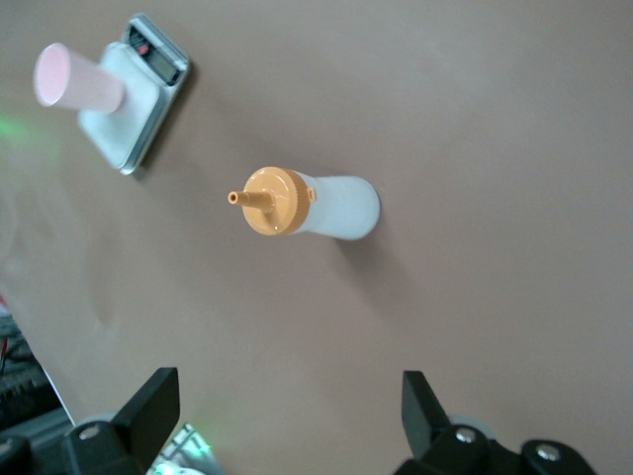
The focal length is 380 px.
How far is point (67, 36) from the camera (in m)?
0.682
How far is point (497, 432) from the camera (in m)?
0.369
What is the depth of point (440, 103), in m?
0.383
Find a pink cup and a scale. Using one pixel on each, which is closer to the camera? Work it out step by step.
Pink cup: pixel (69, 81), depth ≈ 47.9 cm
Scale: pixel (145, 59), depth ≈ 55.5 cm
Compare the depths: 47.9 < 55.5
Closer to the camera: pink cup
